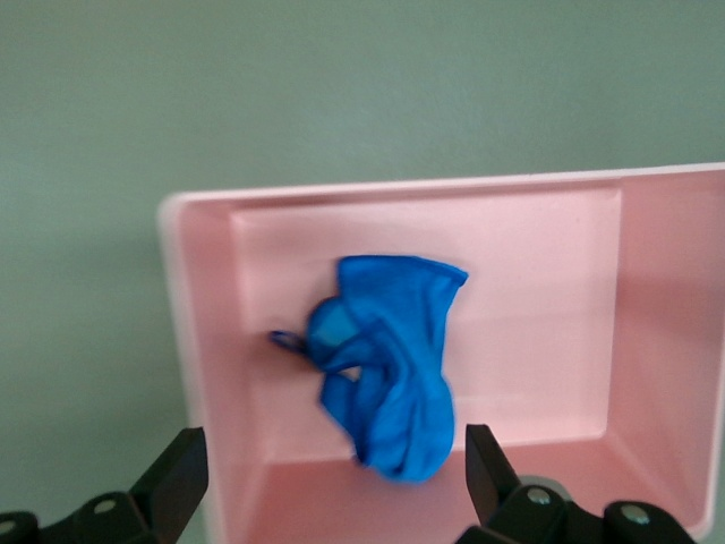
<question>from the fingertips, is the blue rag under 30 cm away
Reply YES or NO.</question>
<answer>YES</answer>
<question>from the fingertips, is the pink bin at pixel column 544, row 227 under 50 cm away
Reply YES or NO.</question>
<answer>YES</answer>
